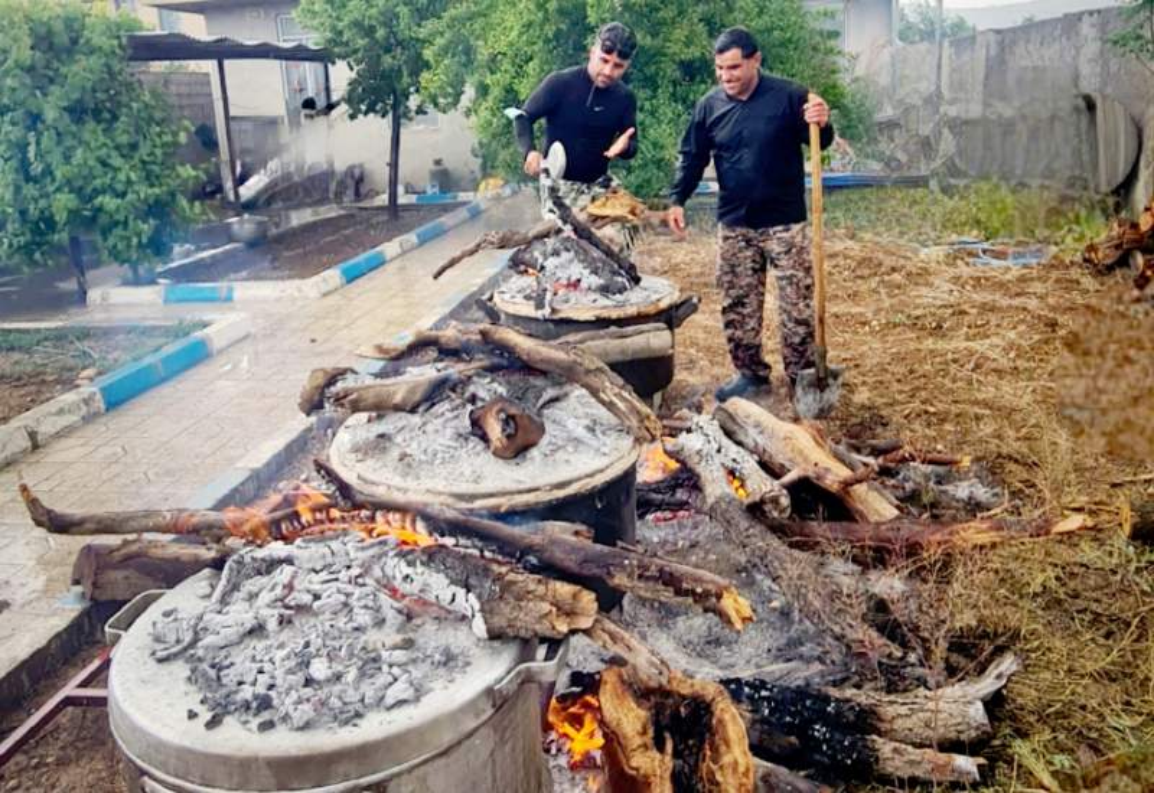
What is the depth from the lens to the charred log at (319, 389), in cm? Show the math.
Edge pixels: (345, 366), (303, 414)
Actual span parallel to the image plane ≈ 27.6 cm
Apparent span = √((345 - 303)² + (414 - 366)²) = 64 px
Focal length ≈ 950 px
Depth = focal length × actual span / apparent span = 950 × 27.6 / 64 = 409.7 cm
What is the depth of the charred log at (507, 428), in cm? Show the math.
Edge pixels: (491, 399), (524, 452)
Actual span parallel to the image plane ≈ 22.8 cm
Apparent span = √((524 - 491)² + (452 - 399)²) = 62 px
Depth = focal length × actual span / apparent span = 950 × 22.8 / 62 = 349.4 cm
